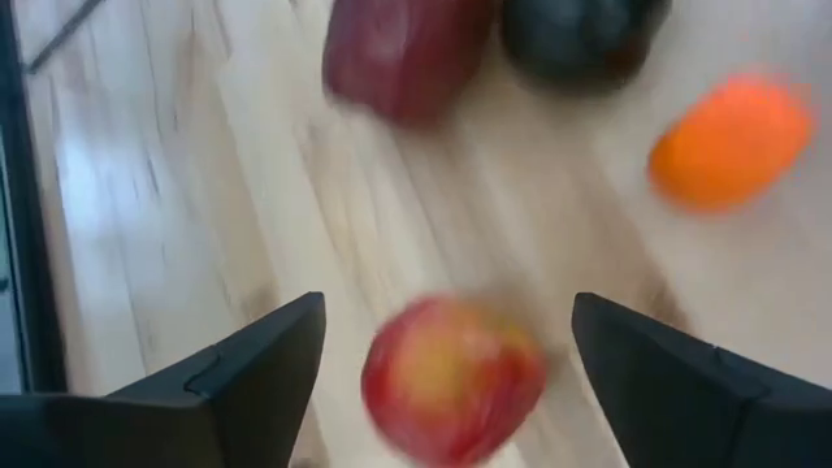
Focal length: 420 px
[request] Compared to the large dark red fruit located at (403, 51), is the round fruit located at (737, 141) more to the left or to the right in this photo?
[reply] right
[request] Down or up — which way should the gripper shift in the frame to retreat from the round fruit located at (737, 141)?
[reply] down
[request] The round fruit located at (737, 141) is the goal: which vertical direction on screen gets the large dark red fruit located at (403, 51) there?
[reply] down
